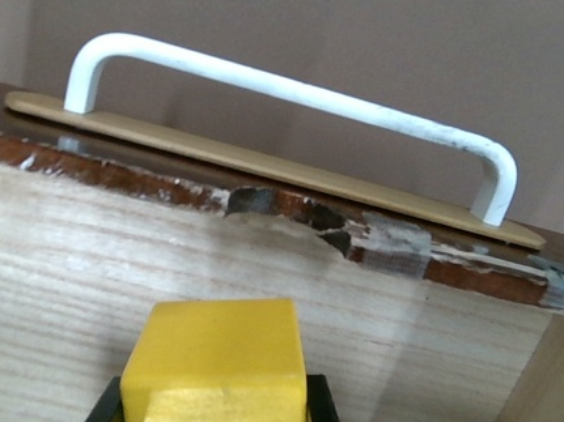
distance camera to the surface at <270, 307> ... 170 mm
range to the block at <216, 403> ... 131 mm
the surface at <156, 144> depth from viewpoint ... 167 mm
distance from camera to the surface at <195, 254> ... 223 mm
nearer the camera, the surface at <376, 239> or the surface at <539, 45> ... the surface at <376, 239>
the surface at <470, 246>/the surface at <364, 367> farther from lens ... the surface at <364, 367>
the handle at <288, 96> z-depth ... 174 mm
